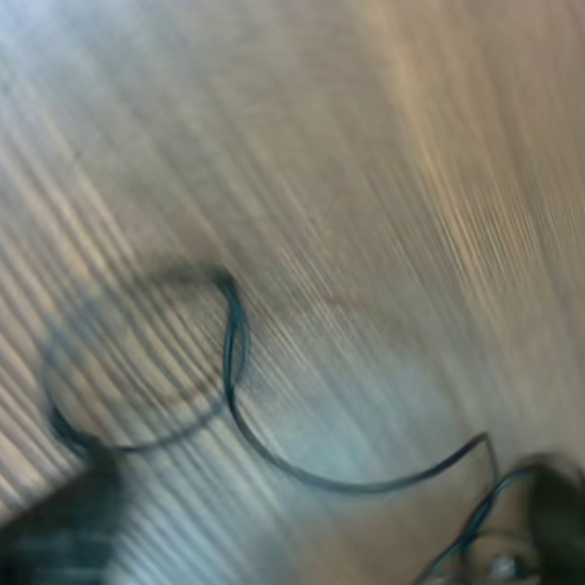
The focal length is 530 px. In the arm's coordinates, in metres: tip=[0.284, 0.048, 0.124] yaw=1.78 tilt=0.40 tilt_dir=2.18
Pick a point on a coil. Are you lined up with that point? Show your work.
Coil: at (137, 361)
Spot straight below the gripper: (208, 280)
Gap right in the image ≈ -0.031 m
Gap up in the image ≈ -0.032 m
Image right, in the arm's axes = (cos(yaw), sin(yaw)) = (cos(1.78), sin(1.78)) = (-0.208, 0.978)
Image up, in the arm's axes = (-sin(yaw), cos(yaw)) = (-0.978, -0.208)
Move = gap right * image right + gap up * image up = -0.031 * (-0.208, 0.978) + (-0.032) * (-0.978, -0.208) = (0.038, -0.024) m
Goal = tip + move = (0.284, 0.048) + (0.038, -0.024) = (0.322, 0.024) m
Distance to move = sqrt(0.038^2 + (-0.024)^2) = 0.045 m
Lined up (within 0.02 m)? 0.045 >= 0.02, so no
